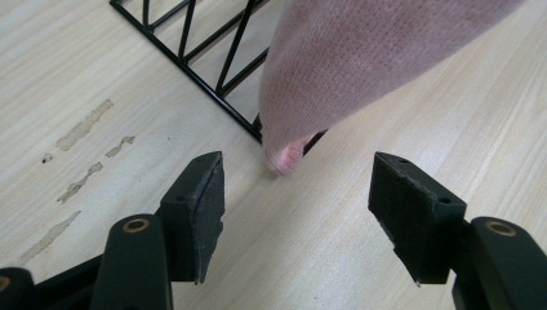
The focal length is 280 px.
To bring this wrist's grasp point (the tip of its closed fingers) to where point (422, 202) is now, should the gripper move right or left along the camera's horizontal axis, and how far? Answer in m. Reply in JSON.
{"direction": "right", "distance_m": 0.030}

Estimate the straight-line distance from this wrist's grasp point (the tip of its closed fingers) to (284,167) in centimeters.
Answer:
4.1

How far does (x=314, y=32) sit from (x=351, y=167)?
0.376 feet

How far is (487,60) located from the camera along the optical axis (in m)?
0.21

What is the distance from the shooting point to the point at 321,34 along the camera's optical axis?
3.04 inches

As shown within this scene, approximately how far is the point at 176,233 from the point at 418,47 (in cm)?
7.7

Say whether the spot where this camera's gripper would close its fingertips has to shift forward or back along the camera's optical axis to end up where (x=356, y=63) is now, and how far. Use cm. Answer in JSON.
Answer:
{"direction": "back", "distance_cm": 3.4}

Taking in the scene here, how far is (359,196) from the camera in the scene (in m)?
0.17

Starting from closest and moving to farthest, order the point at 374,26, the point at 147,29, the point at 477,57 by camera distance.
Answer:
the point at 374,26
the point at 147,29
the point at 477,57

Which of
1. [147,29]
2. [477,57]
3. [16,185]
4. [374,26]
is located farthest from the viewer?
[477,57]

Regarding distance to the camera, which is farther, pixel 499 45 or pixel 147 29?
pixel 499 45

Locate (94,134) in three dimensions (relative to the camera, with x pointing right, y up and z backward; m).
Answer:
(-0.106, 0.012, -0.164)

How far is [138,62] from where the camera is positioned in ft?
0.59

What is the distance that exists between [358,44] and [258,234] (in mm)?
119

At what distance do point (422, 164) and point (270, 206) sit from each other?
0.343ft

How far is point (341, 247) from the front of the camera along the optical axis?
16.6 cm

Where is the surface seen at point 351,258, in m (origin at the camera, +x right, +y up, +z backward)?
(0.046, -0.061, -0.165)

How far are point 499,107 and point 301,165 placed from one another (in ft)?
0.51

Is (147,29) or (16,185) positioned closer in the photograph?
(16,185)

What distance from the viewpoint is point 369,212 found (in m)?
0.17

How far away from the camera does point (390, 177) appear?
91 millimetres

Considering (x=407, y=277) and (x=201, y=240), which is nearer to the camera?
(x=201, y=240)

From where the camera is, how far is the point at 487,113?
0.20m

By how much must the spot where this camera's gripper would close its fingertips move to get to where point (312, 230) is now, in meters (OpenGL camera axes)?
(0.014, -0.037, -0.053)

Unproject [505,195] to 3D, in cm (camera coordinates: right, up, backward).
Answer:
(15.4, -2.7, -18.5)

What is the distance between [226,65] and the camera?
0.16 m
